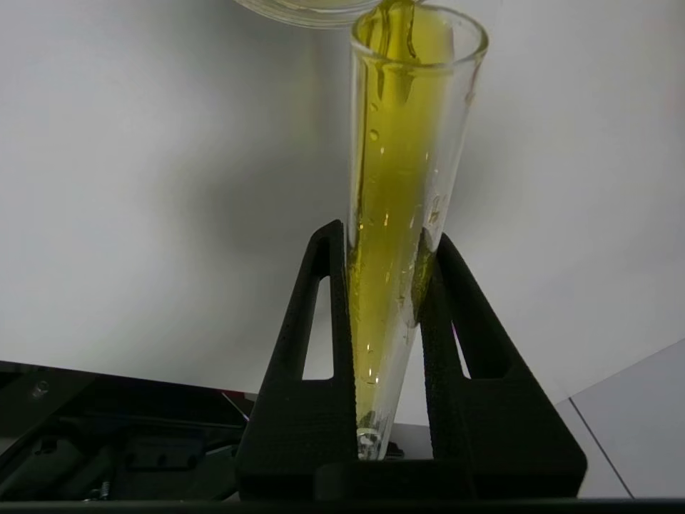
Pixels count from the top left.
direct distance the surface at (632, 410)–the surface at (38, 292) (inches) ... 29.6
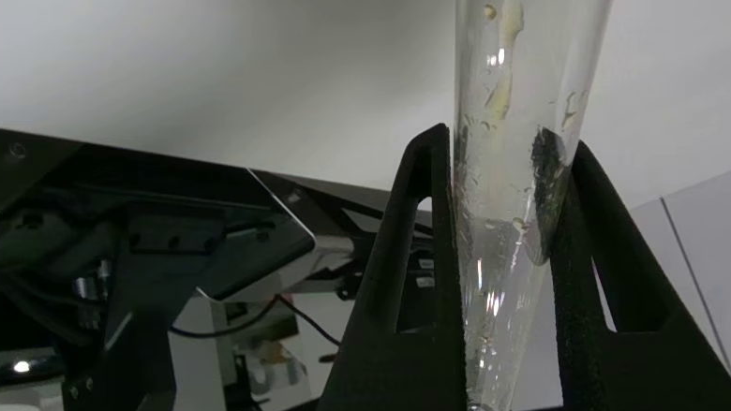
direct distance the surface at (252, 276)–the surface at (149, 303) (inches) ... 5.1
